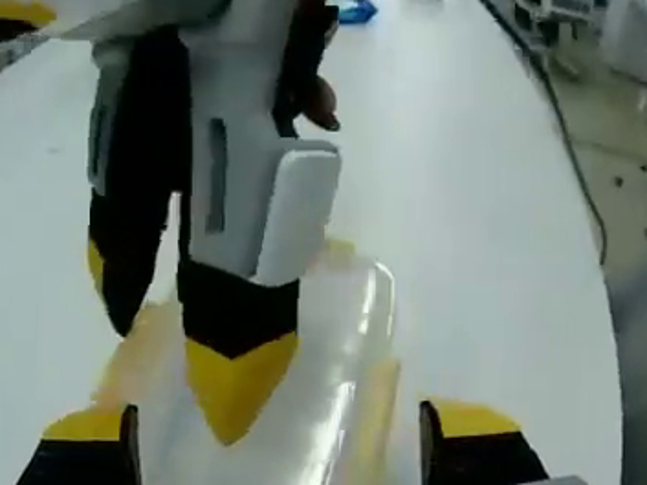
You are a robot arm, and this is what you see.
distance camera to the point at [413, 96] = 45.1 cm
the point at [279, 350] distance from the point at [521, 341] = 20.6 cm
estimated depth of the point at [4, 339] = 22.6 cm
distance from the point at [61, 196] to the point at [274, 156] = 36.7 cm
the point at [389, 421] camera depth = 20.8 cm
sensor-to-point at [521, 341] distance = 23.9 cm
range to the point at [61, 196] = 33.6 cm
